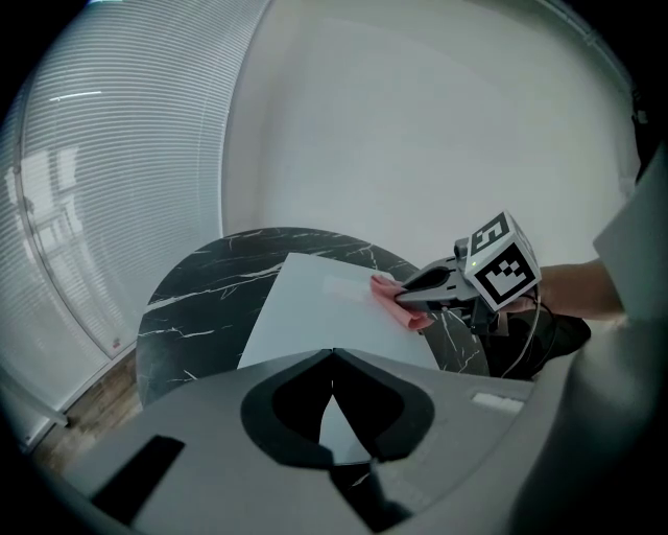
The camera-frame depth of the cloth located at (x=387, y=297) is 25.2 cm.
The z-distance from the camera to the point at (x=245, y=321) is 23.3 cm.
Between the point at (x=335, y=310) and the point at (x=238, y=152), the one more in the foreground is the point at (x=335, y=310).
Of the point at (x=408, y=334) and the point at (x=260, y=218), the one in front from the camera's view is the point at (x=408, y=334).
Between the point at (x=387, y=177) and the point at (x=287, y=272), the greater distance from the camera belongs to the point at (x=387, y=177).
